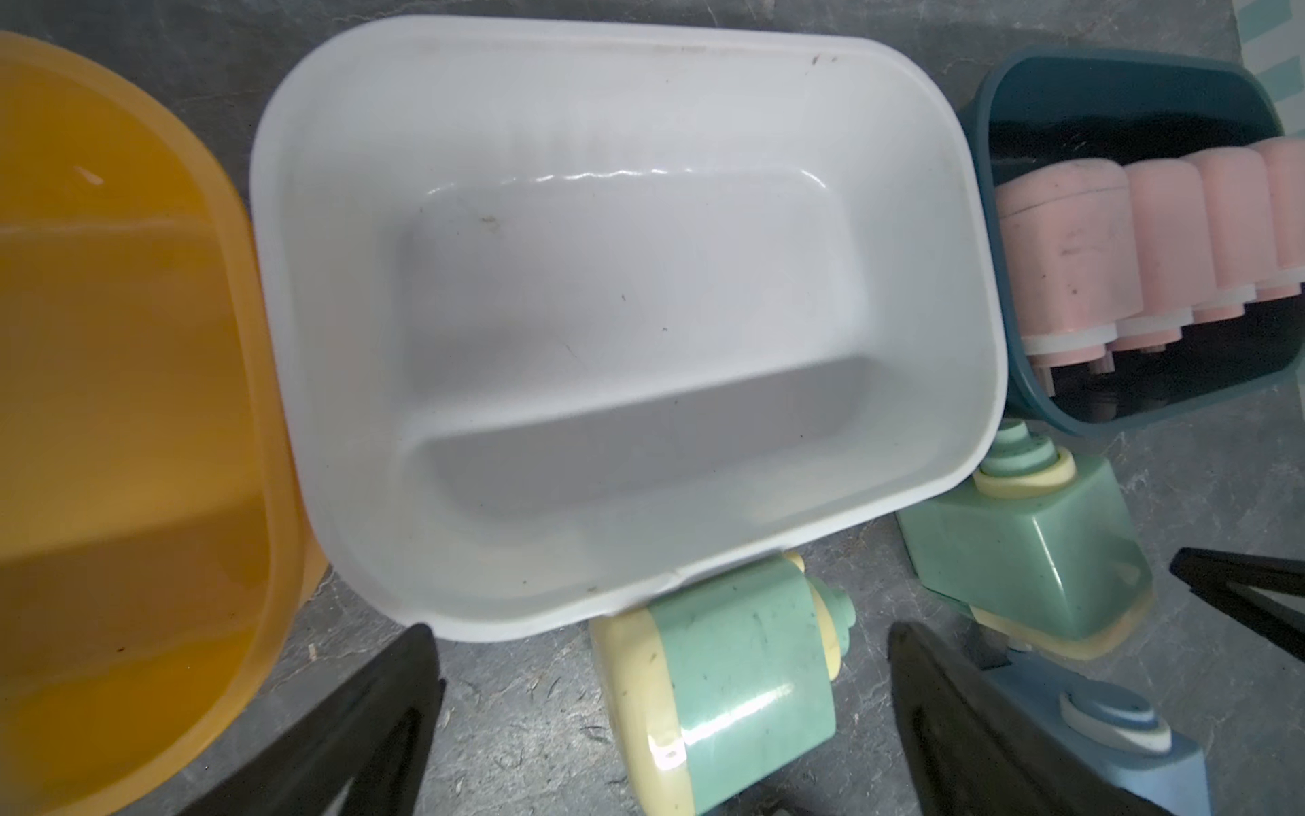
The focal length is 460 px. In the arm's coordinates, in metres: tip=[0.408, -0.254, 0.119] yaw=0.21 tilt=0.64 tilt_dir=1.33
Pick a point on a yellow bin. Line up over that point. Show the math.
Yellow bin: pixel (160, 556)
Where the gripper would land: (617, 597)
Gap right in the image ≈ -0.140 m
Gap up in the image ≈ 0.006 m
Image right, in the arm's axes = (cos(yaw), sin(yaw)) = (cos(0.21), sin(0.21)) = (0.978, 0.208)
Image up, in the arm's axes = (-sin(yaw), cos(yaw)) = (-0.208, 0.978)
Move = gap right × image right + gap up × image up = -0.140 × (0.978, 0.208) + 0.006 × (-0.208, 0.978) = (-0.138, -0.023) m
Target = tip + move = (0.408, -0.254) + (-0.138, -0.023) = (0.270, -0.277) m
Distance to move = √((-0.138)² + (-0.023)²) = 0.140 m
Lined up before the move (within 0.02 m)? 0.140 ≥ 0.02, so no
